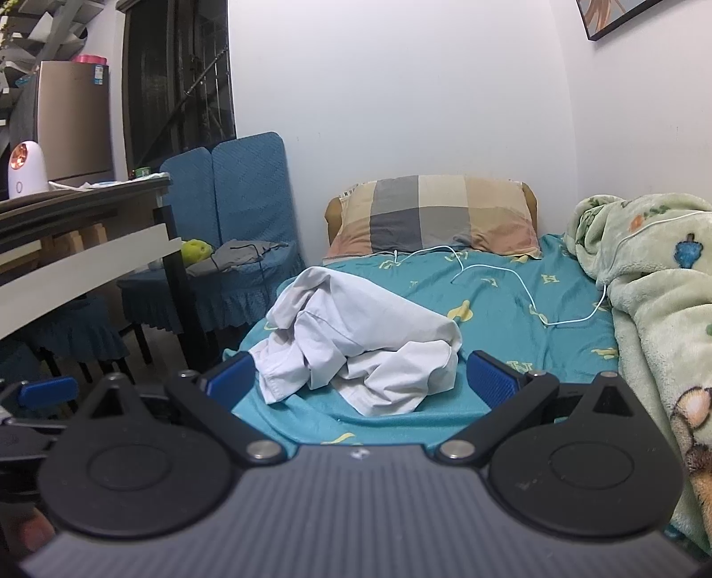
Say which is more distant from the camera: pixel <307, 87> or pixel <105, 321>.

pixel <307, 87>

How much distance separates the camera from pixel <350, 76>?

about 1.28 metres

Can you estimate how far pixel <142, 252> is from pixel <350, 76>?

about 1.12 metres

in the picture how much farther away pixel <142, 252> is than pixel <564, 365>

about 0.26 metres

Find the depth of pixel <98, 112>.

about 1.38 metres

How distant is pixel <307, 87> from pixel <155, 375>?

about 1.46 metres

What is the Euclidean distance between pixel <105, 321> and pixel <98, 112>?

about 1.42 metres

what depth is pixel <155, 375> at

about 1.21 metres

